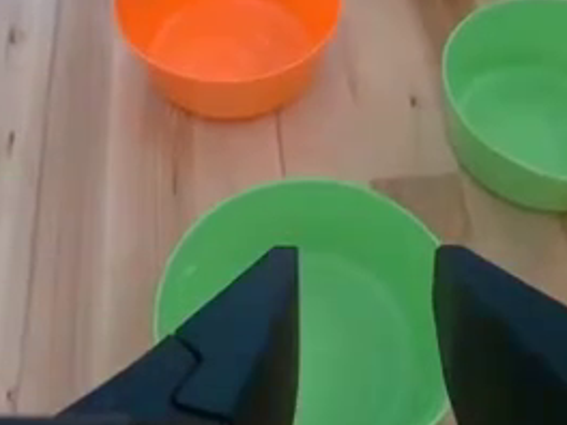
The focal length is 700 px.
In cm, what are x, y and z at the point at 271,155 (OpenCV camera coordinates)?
(-0.6, -3.0, 36.0)

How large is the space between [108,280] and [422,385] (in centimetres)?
14.7

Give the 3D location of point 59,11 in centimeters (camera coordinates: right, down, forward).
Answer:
(-13.4, -12.0, 41.3)

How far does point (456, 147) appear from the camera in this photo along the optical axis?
35.0 cm

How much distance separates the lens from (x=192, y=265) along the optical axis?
29.0 centimetres

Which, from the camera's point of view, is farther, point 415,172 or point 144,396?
point 415,172

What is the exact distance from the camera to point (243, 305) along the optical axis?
8.4 centimetres

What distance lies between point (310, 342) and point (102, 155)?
0.478 feet

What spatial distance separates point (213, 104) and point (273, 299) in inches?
10.86

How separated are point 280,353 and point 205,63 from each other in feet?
1.076

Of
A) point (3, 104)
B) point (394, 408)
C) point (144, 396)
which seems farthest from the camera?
point (3, 104)

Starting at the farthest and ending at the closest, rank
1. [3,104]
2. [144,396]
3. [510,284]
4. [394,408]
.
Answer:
[3,104] → [394,408] → [510,284] → [144,396]

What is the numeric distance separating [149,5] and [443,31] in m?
0.173

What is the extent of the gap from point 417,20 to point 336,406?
0.238 meters

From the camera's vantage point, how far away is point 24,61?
0.393 metres

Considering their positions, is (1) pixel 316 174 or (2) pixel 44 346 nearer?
(2) pixel 44 346

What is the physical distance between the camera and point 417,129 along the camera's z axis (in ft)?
1.212

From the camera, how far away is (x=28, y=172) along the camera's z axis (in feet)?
1.161

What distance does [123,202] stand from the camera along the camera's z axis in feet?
1.132

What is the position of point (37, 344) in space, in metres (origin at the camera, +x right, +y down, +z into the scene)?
(-0.106, 0.056, 0.308)

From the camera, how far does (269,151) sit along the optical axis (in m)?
0.361

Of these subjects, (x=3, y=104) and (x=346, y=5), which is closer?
(x=3, y=104)

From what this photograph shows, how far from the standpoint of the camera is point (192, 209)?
343 millimetres
